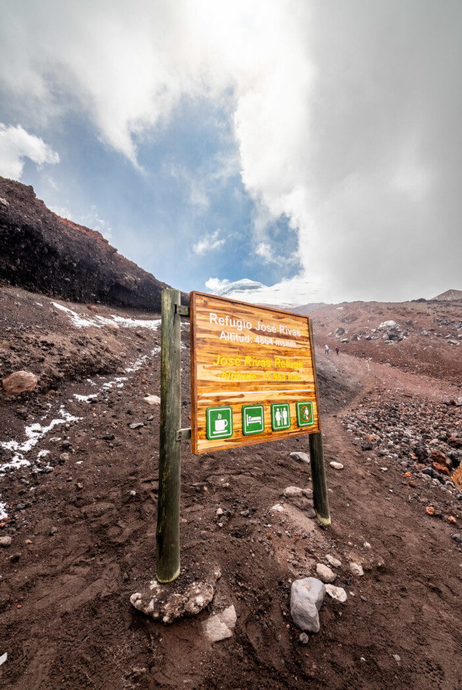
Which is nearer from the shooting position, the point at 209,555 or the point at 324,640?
the point at 324,640

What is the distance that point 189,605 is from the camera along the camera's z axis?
239cm

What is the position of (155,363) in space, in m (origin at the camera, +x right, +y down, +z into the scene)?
(-3.49, 0.87, 10.84)

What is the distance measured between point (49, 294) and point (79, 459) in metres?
10.5

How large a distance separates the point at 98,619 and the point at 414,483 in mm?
6063

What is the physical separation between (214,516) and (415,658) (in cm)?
252

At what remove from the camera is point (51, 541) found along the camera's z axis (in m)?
3.28

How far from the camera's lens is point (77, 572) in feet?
9.41

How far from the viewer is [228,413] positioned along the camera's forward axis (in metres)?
2.98

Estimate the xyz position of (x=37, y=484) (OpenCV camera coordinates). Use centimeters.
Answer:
(-354, 255, 427)

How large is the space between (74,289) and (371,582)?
1623 cm

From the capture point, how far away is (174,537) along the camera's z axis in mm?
2707

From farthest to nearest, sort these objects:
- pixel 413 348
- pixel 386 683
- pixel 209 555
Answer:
pixel 413 348 > pixel 209 555 > pixel 386 683

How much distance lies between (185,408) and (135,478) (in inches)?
142

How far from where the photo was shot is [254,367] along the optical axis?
11.1ft

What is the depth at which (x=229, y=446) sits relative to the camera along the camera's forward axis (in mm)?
2875

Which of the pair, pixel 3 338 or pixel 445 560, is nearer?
pixel 445 560

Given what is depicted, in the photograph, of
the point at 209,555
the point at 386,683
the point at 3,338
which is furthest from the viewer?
the point at 3,338

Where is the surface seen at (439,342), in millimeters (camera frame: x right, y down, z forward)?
(20137, -222, 22547)

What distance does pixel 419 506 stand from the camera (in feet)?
14.9

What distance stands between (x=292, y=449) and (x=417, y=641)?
412 cm

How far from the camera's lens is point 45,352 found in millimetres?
7191

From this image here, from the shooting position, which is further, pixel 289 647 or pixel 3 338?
pixel 3 338
